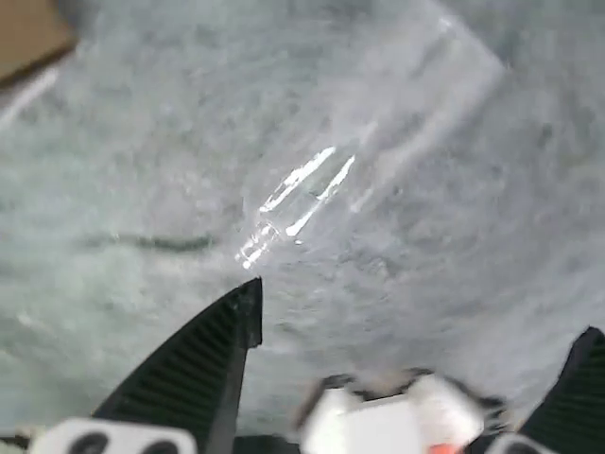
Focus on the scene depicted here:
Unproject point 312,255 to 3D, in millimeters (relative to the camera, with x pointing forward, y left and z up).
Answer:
(207, 0, -14)

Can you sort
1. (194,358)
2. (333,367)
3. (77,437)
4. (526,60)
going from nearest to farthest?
1. (77,437)
2. (194,358)
3. (526,60)
4. (333,367)

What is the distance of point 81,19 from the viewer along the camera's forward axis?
145 millimetres

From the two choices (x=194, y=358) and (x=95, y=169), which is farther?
(x=95, y=169)

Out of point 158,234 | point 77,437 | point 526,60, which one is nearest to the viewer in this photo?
point 77,437

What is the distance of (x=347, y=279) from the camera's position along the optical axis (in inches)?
8.57

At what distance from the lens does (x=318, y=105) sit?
0.170 m

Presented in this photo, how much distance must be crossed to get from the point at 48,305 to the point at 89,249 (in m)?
0.044

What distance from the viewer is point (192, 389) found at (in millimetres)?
90

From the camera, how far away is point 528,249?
218 millimetres

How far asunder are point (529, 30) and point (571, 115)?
0.043 m

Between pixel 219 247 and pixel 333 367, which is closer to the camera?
pixel 219 247

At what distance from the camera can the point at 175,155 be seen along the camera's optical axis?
17.4cm

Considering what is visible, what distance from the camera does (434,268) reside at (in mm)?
219

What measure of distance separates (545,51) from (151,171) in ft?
0.538

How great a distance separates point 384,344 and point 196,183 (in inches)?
5.56

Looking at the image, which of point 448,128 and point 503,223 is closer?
point 448,128

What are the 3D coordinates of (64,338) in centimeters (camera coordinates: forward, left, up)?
(22.4, 12.9, -5.8)

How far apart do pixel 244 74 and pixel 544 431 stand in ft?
0.468

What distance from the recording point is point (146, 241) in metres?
0.195

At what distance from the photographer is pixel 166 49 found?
0.153 meters

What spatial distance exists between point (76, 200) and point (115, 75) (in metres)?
0.058

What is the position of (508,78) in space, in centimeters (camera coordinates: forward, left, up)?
(17.0, -7.8, 6.0)
